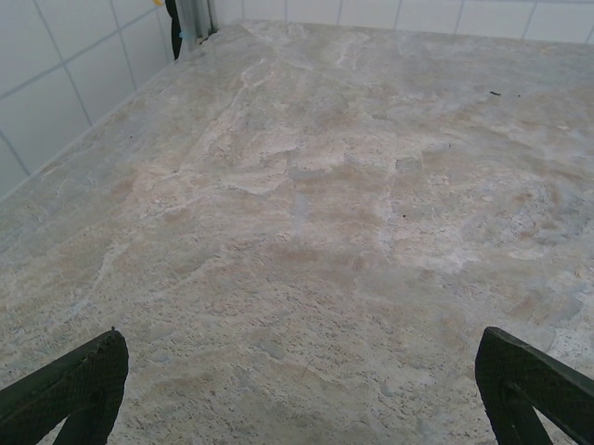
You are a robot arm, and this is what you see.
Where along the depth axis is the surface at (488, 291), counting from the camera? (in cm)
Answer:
16.9 centimeters
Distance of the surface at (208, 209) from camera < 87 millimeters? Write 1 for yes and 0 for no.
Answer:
0
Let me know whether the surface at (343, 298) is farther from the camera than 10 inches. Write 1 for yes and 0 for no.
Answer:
0
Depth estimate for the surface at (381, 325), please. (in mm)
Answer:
158 millimeters
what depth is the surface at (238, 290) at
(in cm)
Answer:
17.1 centimeters
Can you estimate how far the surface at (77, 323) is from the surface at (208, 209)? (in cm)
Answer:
8.7 centimeters
